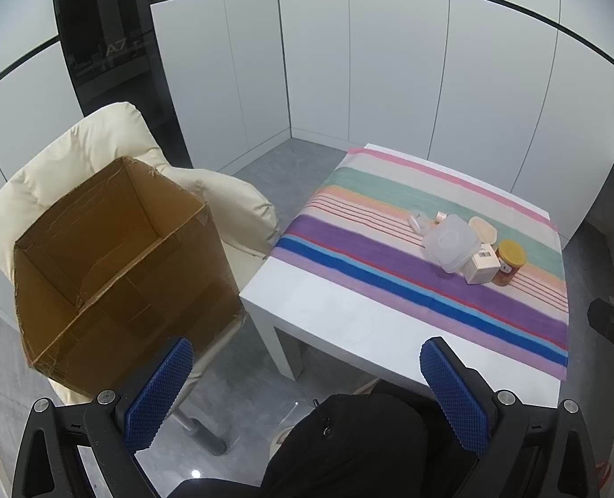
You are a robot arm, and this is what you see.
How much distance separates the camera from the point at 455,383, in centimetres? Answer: about 7.4 cm
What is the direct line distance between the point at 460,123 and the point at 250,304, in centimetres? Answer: about 121.8 cm
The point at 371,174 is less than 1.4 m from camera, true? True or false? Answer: true
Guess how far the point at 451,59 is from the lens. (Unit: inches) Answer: about 33.1 in
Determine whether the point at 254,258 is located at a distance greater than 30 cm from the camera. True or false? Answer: true
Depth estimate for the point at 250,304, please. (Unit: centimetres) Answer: about 40.8 cm
